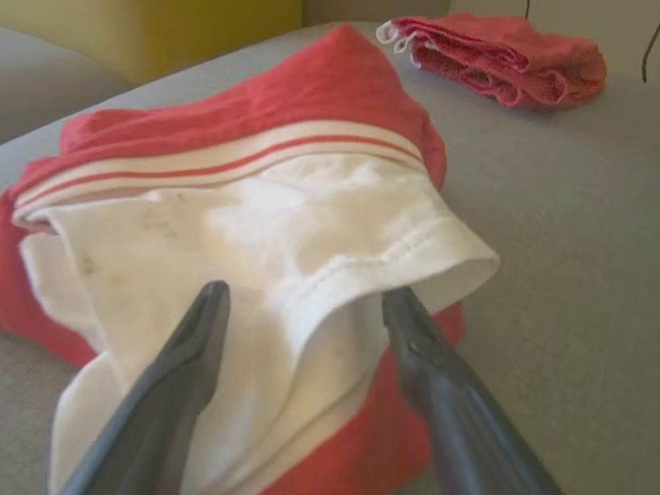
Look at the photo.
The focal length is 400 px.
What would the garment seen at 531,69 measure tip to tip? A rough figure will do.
I'd guess 187 millimeters.
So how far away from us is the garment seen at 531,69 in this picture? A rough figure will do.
About 274 millimeters from the camera.
